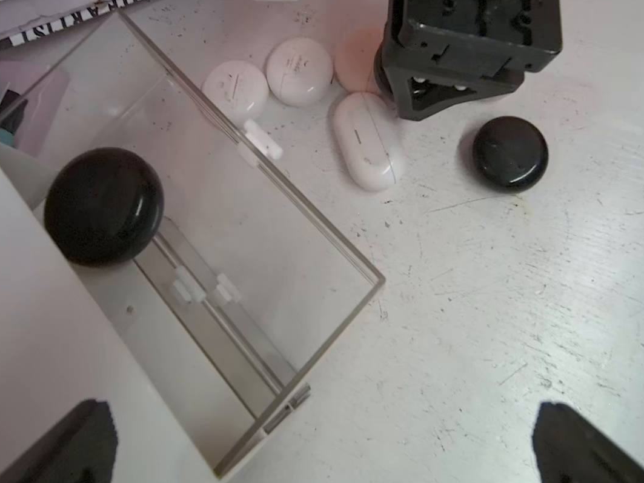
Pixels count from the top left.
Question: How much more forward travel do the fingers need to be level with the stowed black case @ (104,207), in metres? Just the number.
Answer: 0.087

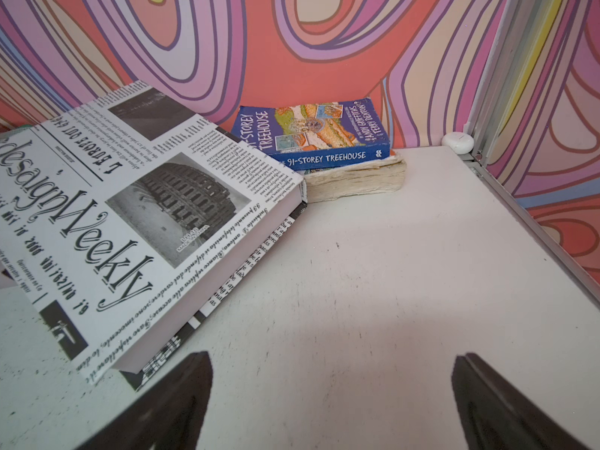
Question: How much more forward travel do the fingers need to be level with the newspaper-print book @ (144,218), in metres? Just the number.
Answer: 0.112

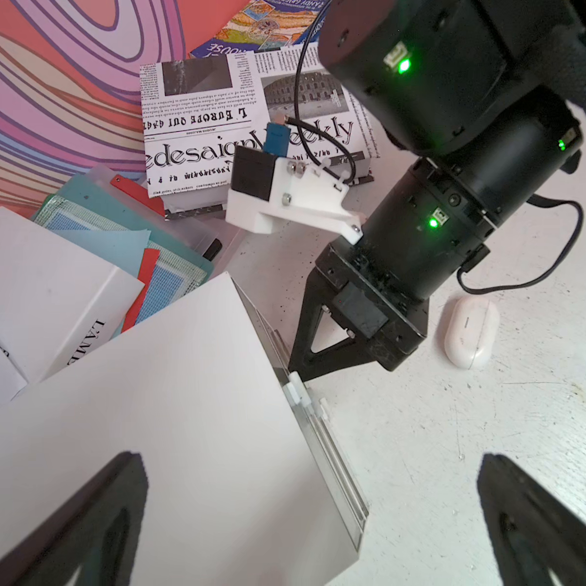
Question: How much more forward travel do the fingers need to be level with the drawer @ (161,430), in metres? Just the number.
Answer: 0.057

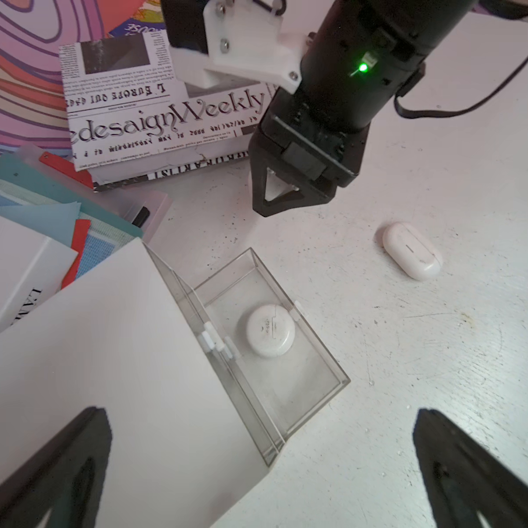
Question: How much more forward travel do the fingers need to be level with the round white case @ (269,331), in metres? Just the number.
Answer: 0.168

